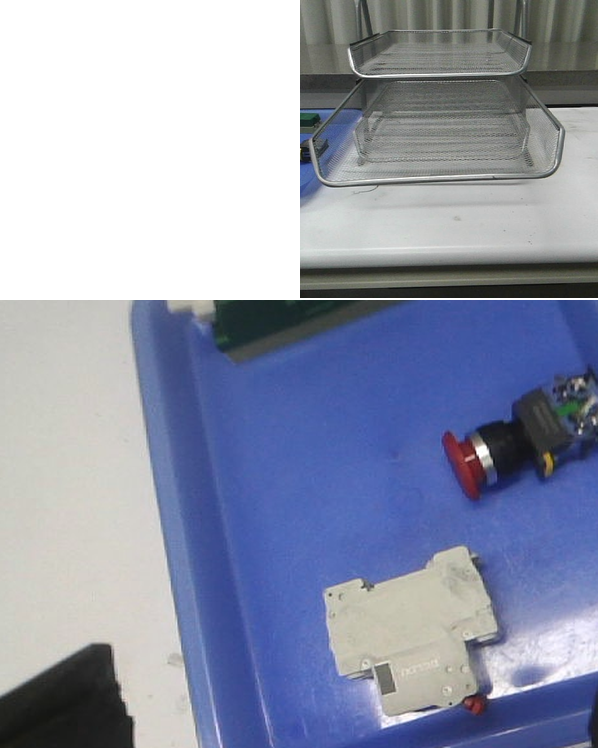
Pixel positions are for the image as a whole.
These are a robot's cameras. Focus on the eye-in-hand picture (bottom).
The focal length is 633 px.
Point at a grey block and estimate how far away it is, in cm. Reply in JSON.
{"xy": [413, 635], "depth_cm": 28.5}
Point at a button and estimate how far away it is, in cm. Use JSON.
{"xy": [529, 437], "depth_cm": 29.7}
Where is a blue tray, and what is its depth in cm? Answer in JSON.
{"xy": [278, 504], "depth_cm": 35.9}
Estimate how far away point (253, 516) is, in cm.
36.2
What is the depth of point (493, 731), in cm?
27.9
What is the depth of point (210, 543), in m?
0.353
